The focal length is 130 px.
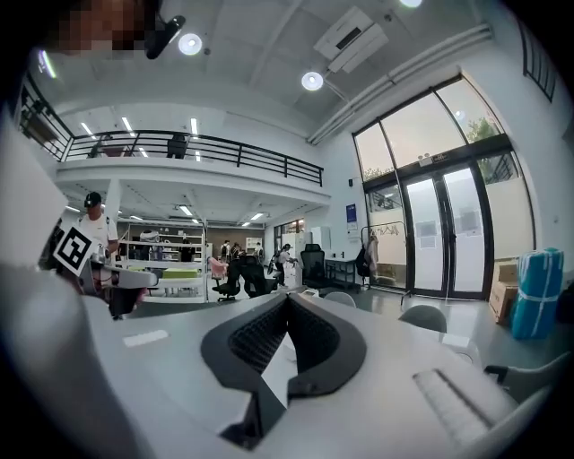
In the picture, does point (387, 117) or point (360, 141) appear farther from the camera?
point (360, 141)

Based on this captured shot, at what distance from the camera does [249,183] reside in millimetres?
2736

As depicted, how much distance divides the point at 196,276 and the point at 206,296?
0.607m

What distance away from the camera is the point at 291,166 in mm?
3567

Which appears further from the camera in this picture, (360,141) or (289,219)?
(289,219)

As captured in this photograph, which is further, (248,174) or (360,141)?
(360,141)

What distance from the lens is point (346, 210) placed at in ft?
10.781

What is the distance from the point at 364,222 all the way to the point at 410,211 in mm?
1033

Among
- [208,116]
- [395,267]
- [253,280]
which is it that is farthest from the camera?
[208,116]

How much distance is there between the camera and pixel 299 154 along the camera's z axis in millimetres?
3780

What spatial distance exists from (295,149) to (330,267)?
3.595 metres

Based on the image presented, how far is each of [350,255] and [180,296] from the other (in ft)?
14.474

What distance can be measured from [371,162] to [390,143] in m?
0.650

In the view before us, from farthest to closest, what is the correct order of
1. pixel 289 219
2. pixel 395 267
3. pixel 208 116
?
pixel 289 219 > pixel 208 116 > pixel 395 267

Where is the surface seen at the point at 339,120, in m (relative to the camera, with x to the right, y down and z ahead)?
(1.405, -2.983, 3.059)

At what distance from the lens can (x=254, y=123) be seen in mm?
3212

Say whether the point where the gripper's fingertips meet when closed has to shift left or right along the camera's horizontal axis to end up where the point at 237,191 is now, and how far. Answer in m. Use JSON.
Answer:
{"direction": "left", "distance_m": 1.098}

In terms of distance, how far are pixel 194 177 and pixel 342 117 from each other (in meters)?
3.945

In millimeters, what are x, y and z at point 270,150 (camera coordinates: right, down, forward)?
(-494, -2043, 3269)

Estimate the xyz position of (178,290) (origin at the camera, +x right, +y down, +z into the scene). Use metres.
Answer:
(-3.121, 1.792, 2.950)

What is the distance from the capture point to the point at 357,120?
279.0 cm

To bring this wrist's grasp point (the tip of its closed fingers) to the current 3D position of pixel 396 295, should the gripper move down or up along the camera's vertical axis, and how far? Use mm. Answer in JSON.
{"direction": "down", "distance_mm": 1320}

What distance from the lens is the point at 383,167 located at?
2618 mm

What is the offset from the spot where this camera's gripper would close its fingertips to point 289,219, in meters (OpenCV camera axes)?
(0.014, -0.404, 5.710)

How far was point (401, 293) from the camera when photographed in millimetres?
2104

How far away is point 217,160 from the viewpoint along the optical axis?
2666mm

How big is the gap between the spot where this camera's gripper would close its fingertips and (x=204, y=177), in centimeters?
292.2
